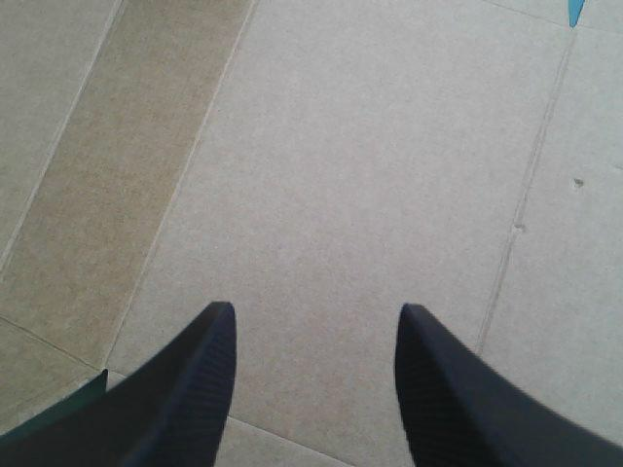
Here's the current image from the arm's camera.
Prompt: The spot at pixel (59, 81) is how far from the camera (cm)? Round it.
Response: Roughly 31 centimeters

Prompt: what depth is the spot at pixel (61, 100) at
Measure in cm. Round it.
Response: Roughly 31 centimeters

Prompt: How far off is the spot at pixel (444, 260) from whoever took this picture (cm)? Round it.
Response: Roughly 26 centimeters

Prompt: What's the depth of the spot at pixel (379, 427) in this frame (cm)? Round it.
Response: Roughly 25 centimeters

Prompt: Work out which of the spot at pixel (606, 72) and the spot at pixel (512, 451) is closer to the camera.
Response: The spot at pixel (512, 451)

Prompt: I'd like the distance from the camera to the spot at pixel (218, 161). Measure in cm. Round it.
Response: Roughly 29 centimeters

